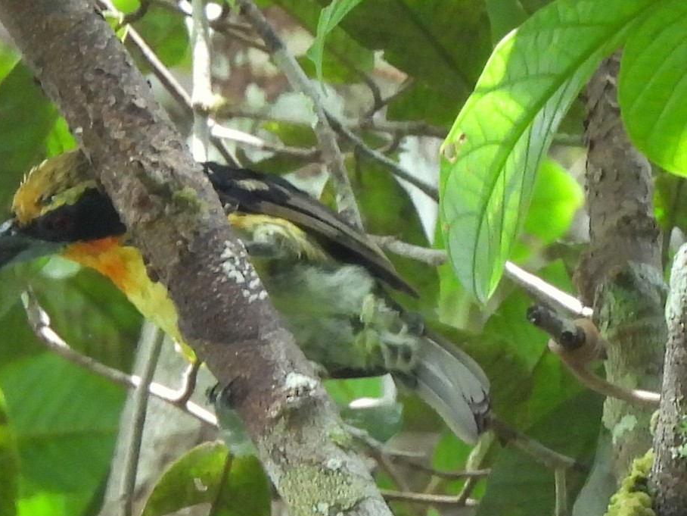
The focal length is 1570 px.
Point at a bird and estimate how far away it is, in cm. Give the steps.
Pixel: (286, 264)
Edges: (17, 192), (486, 377)
Span in the image = sqrt((486 - 17)^2 + (377 - 192)^2) = 504 px
Physical span: about 15.9 cm
Distance from the camera = focal length * physical span / span in the image = 1570 * 15.9 / 504 = 49.5 cm
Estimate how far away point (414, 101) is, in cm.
54.4
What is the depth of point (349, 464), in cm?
33.0
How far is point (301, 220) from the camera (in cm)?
49.5
